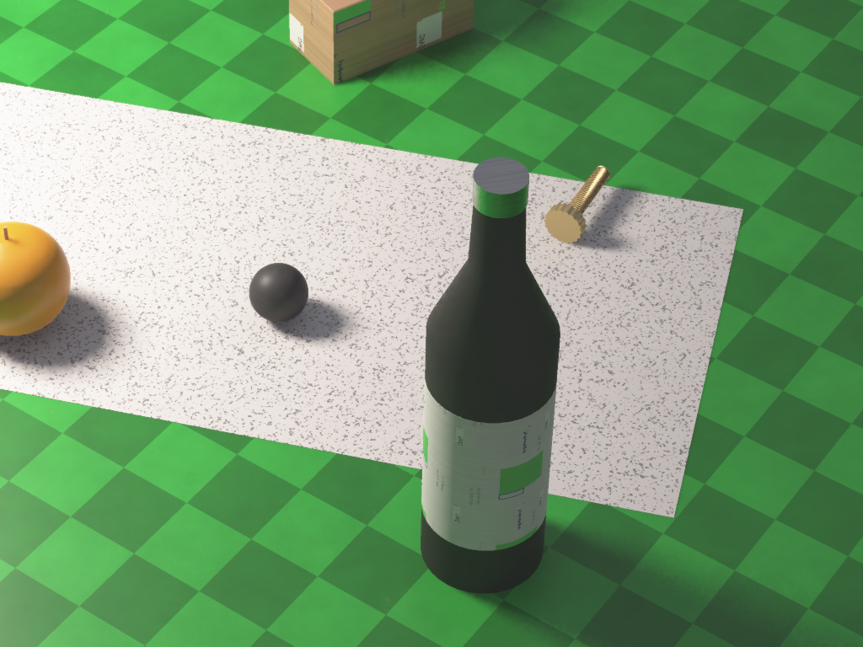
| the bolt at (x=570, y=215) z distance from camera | 1.68 meters |
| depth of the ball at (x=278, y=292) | 1.61 meters |
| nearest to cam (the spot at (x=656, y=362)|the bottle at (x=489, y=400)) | The bottle at (x=489, y=400) |
